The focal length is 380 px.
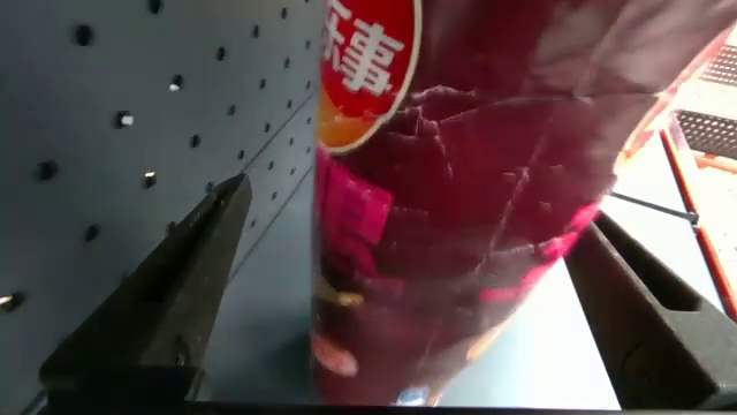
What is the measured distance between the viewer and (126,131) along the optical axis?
0.362ft

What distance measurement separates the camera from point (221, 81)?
146 mm

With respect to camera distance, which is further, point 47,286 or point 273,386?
point 273,386

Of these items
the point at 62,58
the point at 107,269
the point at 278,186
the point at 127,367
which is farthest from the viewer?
the point at 278,186

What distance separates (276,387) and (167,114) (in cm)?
11.6

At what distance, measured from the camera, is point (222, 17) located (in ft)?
0.443

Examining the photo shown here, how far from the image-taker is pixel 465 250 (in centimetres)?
7.6

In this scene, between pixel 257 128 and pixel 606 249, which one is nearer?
pixel 606 249

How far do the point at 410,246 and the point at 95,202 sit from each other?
0.304 ft

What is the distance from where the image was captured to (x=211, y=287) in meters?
0.093

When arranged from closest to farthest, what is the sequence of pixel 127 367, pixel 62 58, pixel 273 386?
pixel 127 367 → pixel 62 58 → pixel 273 386

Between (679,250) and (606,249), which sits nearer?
(606,249)

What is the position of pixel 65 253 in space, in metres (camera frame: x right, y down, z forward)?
(-0.083, 0.010, 0.103)

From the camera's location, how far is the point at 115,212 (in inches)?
4.55

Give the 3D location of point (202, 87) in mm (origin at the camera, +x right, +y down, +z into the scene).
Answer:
(-60, -47, 136)

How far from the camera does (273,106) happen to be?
192mm

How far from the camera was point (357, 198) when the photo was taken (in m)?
0.076

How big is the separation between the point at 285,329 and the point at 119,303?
0.363 feet

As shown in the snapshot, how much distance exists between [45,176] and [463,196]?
0.327 ft

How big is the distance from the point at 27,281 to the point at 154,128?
55 mm

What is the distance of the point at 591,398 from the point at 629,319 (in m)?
0.111

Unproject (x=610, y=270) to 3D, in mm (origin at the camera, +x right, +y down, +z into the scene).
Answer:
(59, 13, 91)

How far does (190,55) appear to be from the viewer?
12.6cm
